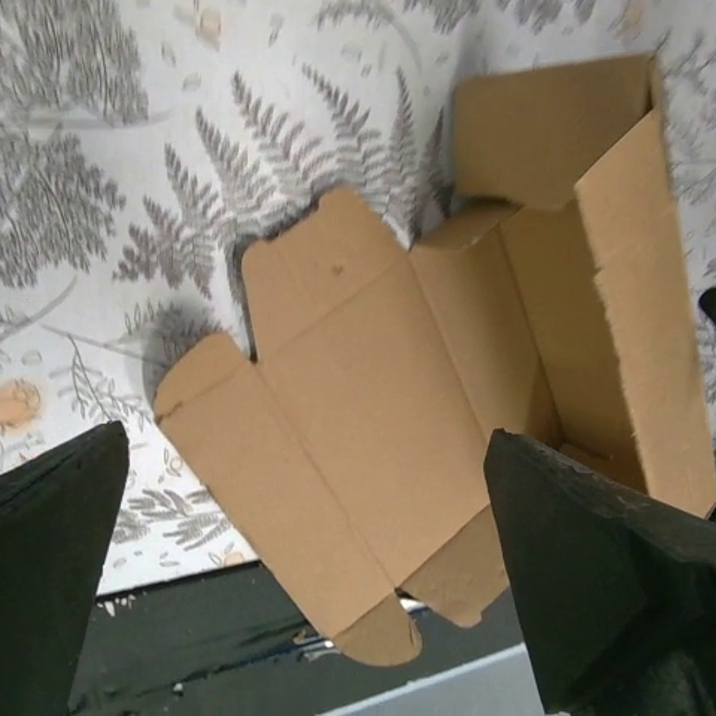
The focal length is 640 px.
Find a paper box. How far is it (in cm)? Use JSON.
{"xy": [515, 327], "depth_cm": 34.4}
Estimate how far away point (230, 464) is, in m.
0.30
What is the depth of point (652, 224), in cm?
23.2
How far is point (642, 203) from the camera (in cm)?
22.5
